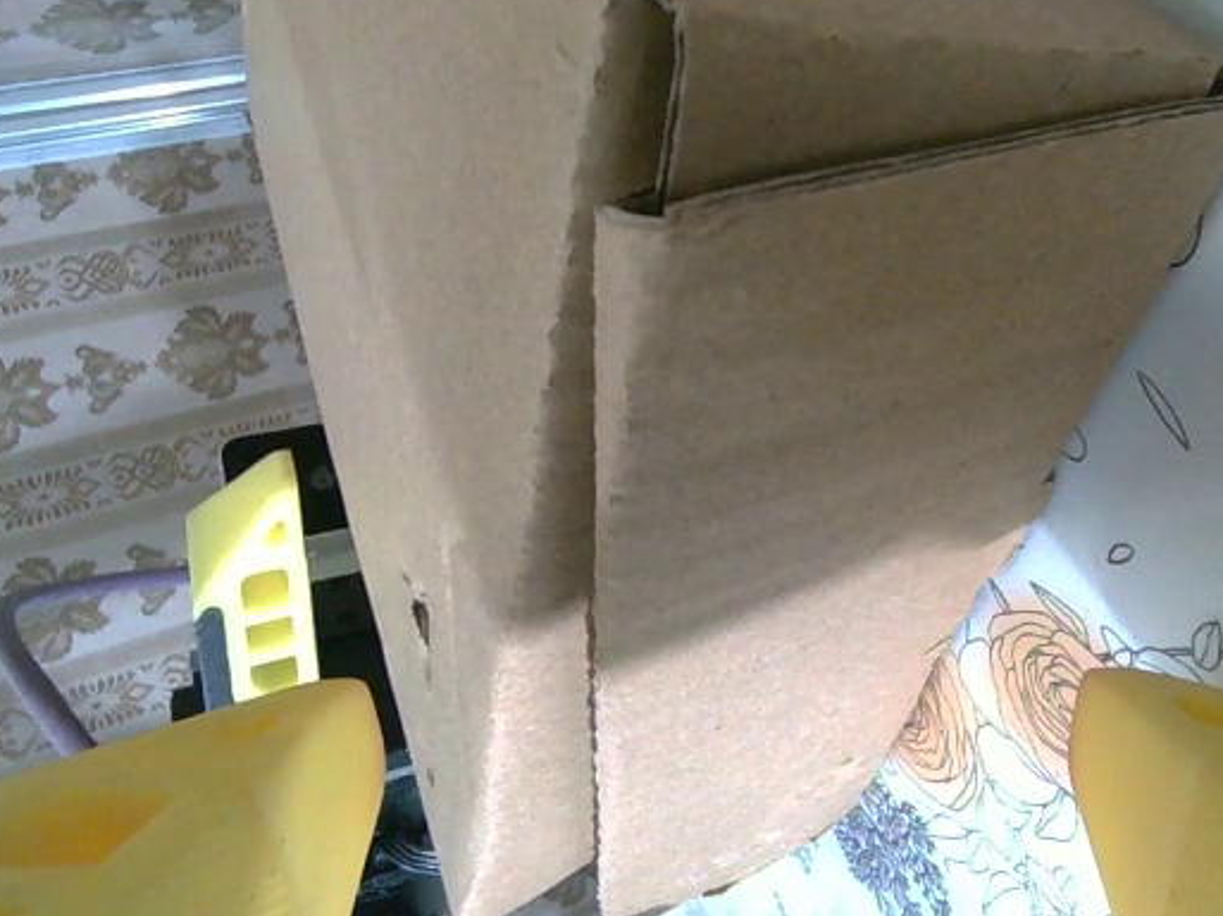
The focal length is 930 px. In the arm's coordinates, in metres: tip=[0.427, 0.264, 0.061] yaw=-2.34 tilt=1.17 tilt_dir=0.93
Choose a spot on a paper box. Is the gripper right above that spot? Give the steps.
Paper box: at (756, 392)
Where the gripper would land: (726, 721)
Offset right in the image ≈ 0.010 m
Offset up in the image ≈ 0.046 m
Image right, in the arm's axes = (cos(yaw), sin(yaw)) = (cos(-2.34), sin(-2.34)) = (-0.696, -0.718)
Image up, in the arm's axes = (-sin(yaw), cos(yaw)) = (0.718, -0.696)
Move = offset right * image right + offset up * image up = 0.010 * (-0.696, -0.718) + 0.046 * (0.718, -0.696) = (0.026, -0.039) m
Target = tip + move = (0.427, 0.264) + (0.026, -0.039) = (0.453, 0.225) m
Distance to move = sqrt(0.026^2 + (-0.039)^2) = 0.047 m
Lined up (within 0.02 m)? 0.047 >= 0.02, so no
